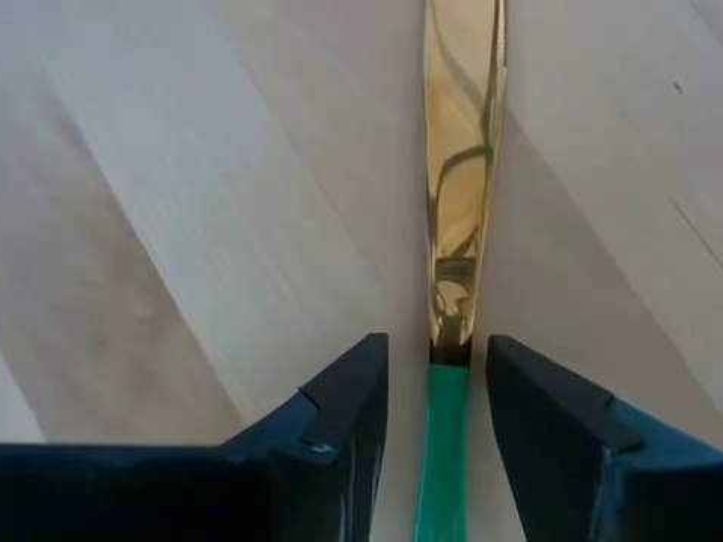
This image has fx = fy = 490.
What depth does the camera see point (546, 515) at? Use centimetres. About 7.3 cm from the camera.
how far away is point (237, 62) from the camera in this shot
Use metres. That's 0.123 m.
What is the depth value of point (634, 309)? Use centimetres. Roughly 10.3 cm.
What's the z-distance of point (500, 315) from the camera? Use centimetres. 10.7 cm from the camera.
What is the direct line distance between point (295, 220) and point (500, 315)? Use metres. Around 0.052 m, point to point.
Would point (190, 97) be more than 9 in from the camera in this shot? No.
